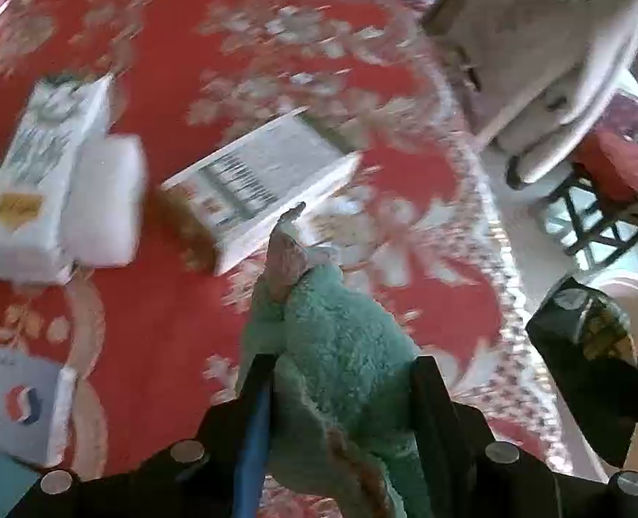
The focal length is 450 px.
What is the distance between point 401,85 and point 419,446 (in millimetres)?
318

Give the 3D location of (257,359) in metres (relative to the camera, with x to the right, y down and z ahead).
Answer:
(-0.017, 0.027, 0.117)

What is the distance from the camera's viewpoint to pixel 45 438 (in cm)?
14.9

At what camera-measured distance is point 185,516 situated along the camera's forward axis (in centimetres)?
6.7

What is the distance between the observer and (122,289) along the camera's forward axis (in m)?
0.208

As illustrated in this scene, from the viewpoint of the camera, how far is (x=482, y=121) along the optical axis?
2.739ft

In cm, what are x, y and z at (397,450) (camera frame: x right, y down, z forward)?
(2.0, 4.9, 10.6)

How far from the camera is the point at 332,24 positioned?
1.209 ft

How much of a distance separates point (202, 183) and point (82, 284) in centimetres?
8.0

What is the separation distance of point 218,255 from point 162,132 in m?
0.106

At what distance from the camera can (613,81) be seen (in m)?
0.578

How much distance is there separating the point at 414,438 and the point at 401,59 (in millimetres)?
349

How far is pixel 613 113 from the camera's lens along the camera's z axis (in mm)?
1420

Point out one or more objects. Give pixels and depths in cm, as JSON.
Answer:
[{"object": "crumpled teal cloth", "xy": [335, 370], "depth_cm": 11.3}, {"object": "red-and-blue logo", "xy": [24, 405], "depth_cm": 15.1}, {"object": "barcode", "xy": [263, 181], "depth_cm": 22.8}, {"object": "milk carton", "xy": [43, 181], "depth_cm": 18.1}, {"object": "tissue pack", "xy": [108, 203], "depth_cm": 18.6}]

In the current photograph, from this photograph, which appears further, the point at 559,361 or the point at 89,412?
the point at 89,412

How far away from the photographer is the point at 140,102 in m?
0.268

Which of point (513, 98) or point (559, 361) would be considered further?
point (513, 98)

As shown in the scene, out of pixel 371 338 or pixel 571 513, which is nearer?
pixel 571 513
